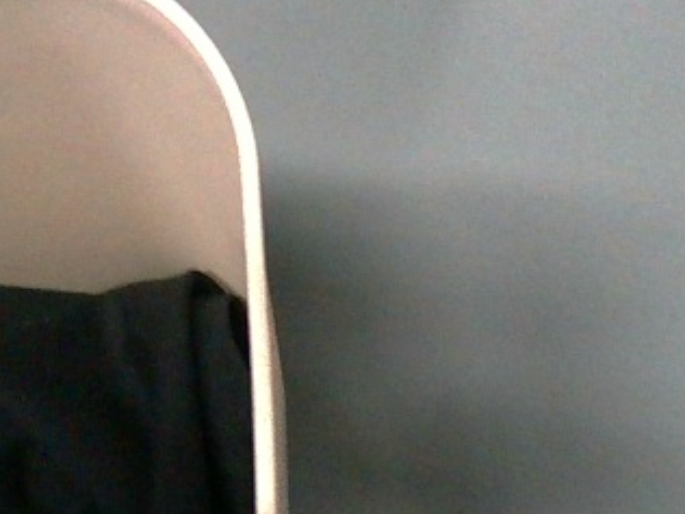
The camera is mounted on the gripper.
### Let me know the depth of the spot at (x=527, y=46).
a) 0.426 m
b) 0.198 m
a)

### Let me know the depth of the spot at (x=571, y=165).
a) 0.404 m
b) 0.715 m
a)

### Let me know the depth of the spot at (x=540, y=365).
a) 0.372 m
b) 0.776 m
a)

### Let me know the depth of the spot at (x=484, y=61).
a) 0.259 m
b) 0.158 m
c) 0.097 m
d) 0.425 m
d)

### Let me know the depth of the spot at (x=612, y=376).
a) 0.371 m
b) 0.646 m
a)

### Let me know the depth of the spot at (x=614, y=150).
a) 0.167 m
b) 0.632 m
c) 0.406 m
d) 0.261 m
c)

